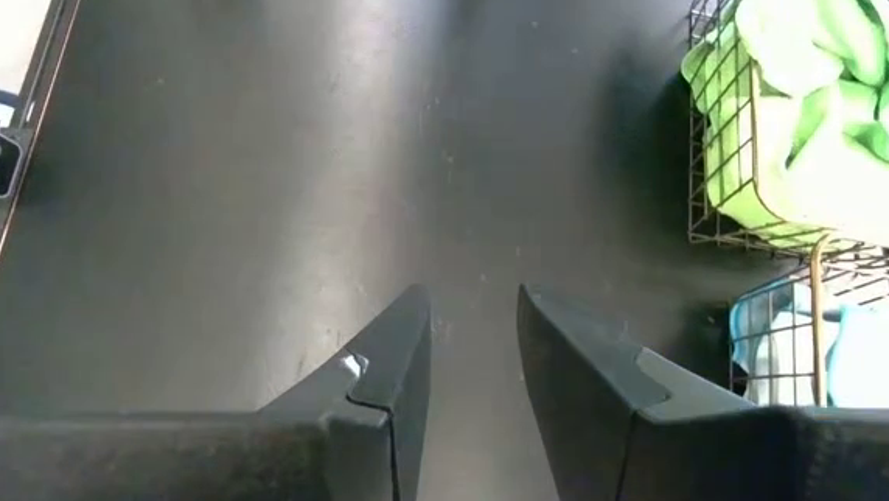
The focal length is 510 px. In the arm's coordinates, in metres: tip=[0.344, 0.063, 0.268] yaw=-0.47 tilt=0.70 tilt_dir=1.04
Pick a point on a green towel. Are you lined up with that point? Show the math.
Green towel: at (812, 19)
Where the gripper would land if it went straight down: (436, 378)
Offset right in the picture ≈ 0.248 m
Offset up in the picture ≈ 0.230 m
Picture right, in the arm's axes = (cos(yaw), sin(yaw)) = (cos(-0.47), sin(-0.47)) = (0.892, -0.453)
Picture up, in the arm's axes = (-sin(yaw), cos(yaw)) = (0.453, 0.892)
Move = offset right · picture right + offset up · picture up = 0.248 · (0.892, -0.453) + 0.230 · (0.453, 0.892) = (0.325, 0.093) m
New position = tip + move = (0.344, 0.063) + (0.325, 0.093) = (0.669, 0.156) m
Length of the move = √(0.325² + 0.093²) = 0.338 m
Lined up (within 0.02 m)? 0.338 ≥ 0.02, so no
